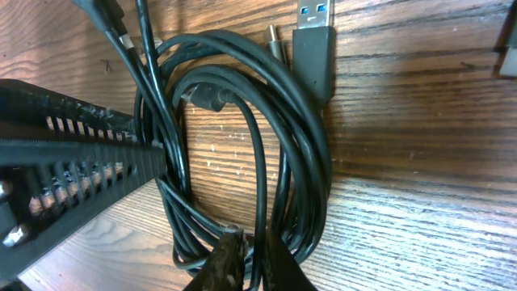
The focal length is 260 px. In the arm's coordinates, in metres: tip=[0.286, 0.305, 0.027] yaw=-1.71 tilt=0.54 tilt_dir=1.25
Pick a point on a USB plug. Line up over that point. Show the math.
USB plug: at (315, 33)
Going straight down, the gripper lands at: (282, 211)
Error right in the picture ≈ 0.005 m
Error up in the picture ≈ 0.070 m
Picture right, in the arm's axes = (cos(yaw), sin(yaw)) = (cos(-1.71), sin(-1.71)) = (-0.139, -0.990)
Picture up, in the arm's axes = (-sin(yaw), cos(yaw)) = (0.990, -0.139)
Move = error right × picture right + error up × picture up = 0.005 × (-0.139, -0.990) + 0.070 × (0.990, -0.139) = (0.069, -0.015) m
New position = tip + move = (0.286, 0.305) + (0.069, -0.015) = (0.355, 0.290) m
Length of the move = √(0.069² + (-0.015)²) = 0.071 m
Lined up to begin with (within 0.02 m)? 0.071 ≥ 0.02, so no
